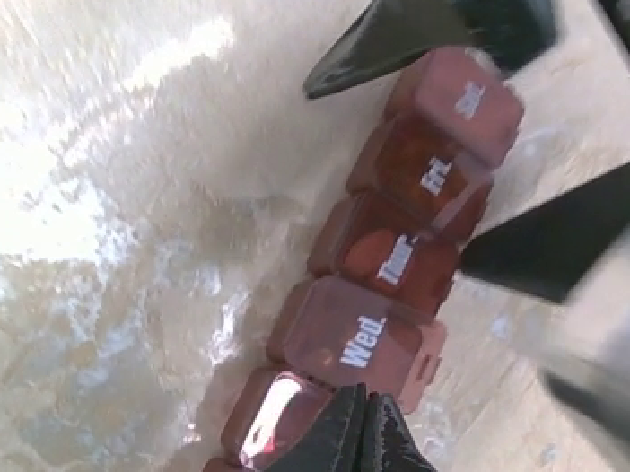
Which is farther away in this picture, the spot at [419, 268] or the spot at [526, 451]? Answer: Of the spot at [419, 268] and the spot at [526, 451], the one sitting further away is the spot at [526, 451].
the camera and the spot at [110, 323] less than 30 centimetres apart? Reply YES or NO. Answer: YES
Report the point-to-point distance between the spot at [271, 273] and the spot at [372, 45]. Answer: In the real scene, the spot at [271, 273] and the spot at [372, 45] are separated by 8.0 centimetres, point to point.
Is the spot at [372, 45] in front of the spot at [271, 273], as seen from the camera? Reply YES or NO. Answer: YES
